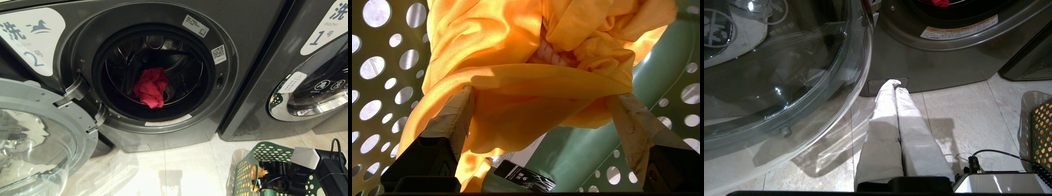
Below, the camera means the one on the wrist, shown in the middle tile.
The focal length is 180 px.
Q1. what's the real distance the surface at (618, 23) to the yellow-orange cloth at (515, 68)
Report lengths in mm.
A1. roughly 77 mm

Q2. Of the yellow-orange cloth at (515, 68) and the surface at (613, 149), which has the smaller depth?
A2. the yellow-orange cloth at (515, 68)

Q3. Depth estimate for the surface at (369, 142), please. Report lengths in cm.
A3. roughly 16.3 cm

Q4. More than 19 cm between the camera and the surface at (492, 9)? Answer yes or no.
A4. no

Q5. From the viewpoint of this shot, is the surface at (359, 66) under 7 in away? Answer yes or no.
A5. yes

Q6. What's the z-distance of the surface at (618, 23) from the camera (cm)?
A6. roughly 11.9 cm

